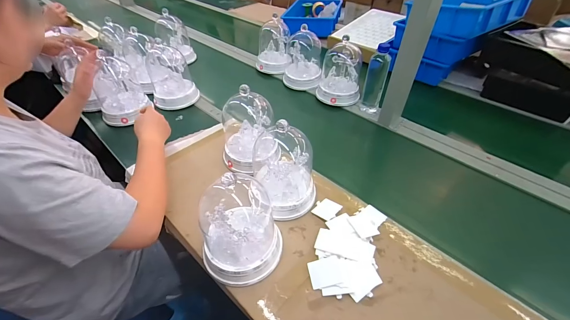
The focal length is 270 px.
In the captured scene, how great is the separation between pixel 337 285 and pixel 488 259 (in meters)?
0.81

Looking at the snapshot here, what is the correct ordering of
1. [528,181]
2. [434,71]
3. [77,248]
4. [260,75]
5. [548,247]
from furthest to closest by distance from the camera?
[260,75] → [434,71] → [548,247] → [528,181] → [77,248]

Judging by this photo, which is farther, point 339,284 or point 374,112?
point 374,112

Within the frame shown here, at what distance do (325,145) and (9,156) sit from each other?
93.6cm

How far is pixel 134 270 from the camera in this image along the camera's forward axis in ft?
2.20

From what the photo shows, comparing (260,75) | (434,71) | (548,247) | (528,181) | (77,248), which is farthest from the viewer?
(260,75)

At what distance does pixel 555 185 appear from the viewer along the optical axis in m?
0.62

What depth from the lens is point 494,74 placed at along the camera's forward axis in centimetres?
117.8

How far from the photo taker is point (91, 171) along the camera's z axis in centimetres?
58.5

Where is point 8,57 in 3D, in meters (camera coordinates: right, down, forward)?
(-0.479, -0.177, 0.459)

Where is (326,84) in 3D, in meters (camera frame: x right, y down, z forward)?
(0.149, -0.271, 0.951)

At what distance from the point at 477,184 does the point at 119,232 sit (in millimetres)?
913

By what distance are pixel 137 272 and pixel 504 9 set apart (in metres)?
1.40

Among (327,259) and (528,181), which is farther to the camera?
(528,181)

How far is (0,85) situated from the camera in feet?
1.52

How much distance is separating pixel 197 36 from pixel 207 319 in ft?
4.04

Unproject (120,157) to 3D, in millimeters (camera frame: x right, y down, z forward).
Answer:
(-555, -9, 897)

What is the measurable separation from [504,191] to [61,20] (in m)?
2.01

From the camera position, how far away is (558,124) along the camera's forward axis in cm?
89.7

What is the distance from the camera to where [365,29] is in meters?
1.32

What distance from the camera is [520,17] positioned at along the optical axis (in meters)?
1.00

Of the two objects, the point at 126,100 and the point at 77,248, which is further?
the point at 126,100

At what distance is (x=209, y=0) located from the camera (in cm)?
218.5
